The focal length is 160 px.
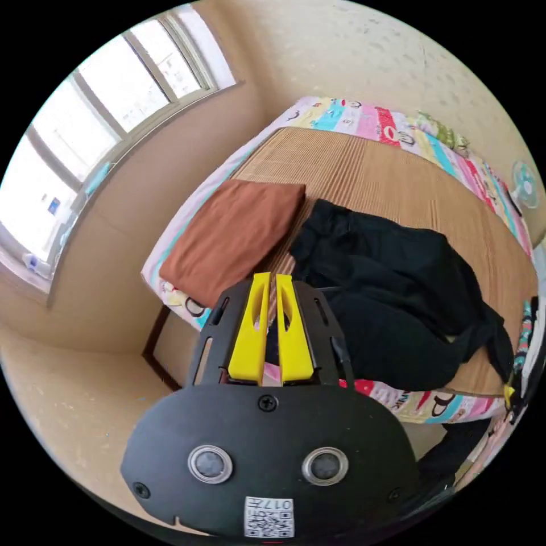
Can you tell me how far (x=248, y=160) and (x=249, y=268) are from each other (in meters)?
0.58

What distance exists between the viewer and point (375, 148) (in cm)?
51.8

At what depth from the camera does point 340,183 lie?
487 mm

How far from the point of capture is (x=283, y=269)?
41.1cm

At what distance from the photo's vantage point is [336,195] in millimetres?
473

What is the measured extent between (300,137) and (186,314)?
921 mm

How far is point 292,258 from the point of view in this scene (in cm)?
41.8

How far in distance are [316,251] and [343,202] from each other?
0.731 ft

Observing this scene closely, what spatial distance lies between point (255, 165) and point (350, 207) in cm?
44.7

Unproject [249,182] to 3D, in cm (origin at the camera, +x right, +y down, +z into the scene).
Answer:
(-8.8, -33.0, 48.8)

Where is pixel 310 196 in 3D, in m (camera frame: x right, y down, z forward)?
(0.115, -0.273, 0.487)

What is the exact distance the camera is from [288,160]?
0.57 metres

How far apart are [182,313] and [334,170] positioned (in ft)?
2.33

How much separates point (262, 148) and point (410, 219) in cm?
71.6

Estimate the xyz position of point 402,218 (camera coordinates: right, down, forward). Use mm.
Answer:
(412, -197, 402)

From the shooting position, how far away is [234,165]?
599 mm

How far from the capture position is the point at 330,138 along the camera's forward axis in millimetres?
590

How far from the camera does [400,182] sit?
1.445 feet
